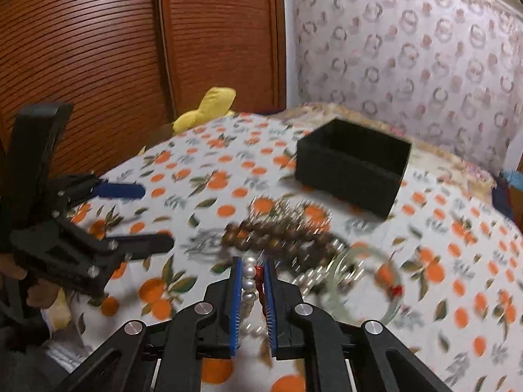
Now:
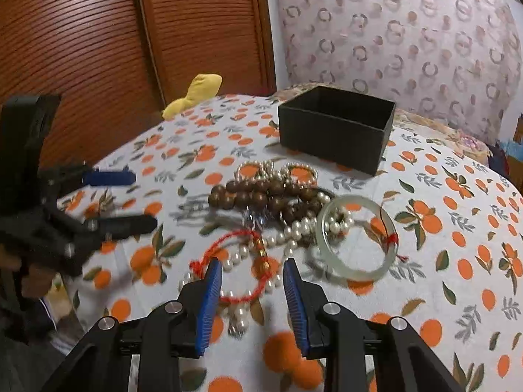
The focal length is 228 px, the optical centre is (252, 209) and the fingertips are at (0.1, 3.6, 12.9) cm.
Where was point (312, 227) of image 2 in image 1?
[324, 276]
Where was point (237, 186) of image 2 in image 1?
[251, 227]
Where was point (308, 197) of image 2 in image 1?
[322, 243]
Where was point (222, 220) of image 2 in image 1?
[235, 259]
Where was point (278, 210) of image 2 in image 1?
[292, 256]
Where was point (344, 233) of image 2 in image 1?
[353, 283]
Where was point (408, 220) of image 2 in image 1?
[413, 269]
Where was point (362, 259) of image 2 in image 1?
[367, 308]
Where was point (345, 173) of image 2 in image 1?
[357, 215]
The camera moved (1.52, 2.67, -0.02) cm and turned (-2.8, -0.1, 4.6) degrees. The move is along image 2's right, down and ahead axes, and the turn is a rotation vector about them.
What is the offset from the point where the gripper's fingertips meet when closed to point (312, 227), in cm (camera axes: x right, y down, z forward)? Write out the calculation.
Same point in image 1: (324, 276)
Lens distortion: too large to triangulate
Depth by eye ≈ 17.1 cm
Right of the camera = (x - centre x) × depth / focal length = (312 - 252) × 17.1 / 228 = 4.5 cm
Down from the camera = (y - centre y) × depth / focal length = (227 - 209) × 17.1 / 228 = 1.4 cm
From the fingertips = (right, down, depth) - fingertips = (4.5, 1.4, 17.1) - (0.1, 3.6, 12.9) = (4.4, -2.2, 4.2) cm
Between the fingers? no
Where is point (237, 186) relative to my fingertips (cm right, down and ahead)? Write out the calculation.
Same point in image 1: (251, 227)
Lens distortion: small
Without the rotation = (251, 227) rotated by (2.8, 0.1, -4.6) degrees = (252, 216)
Shift in y = 216 - 186 = 30 px
Pixels from centre = 216 - 209 = 7 px
Depth = (focal length × move down - pixels from centre × move ahead) / shift = (228 × 2.67 - 7 × (-0.02)) / 30 = (608.76 - (-0.14)) / 30 = 608.9 / 30 = 20.3 cm
Right of the camera = (x - centre x) × depth / focal length = (237 - 252) × 20.3 / 228 = -1.3 cm
Down from the camera = (y - centre y) × depth / focal length = (186 - 209) × 20.3 / 228 = -2.0 cm
From the fingertips = (right, down, depth) - fingertips = (-1.3, -2.0, 20.3) - (0.1, 3.6, 12.9) = (-1.4, -5.6, 7.4) cm
Between the fingers? no
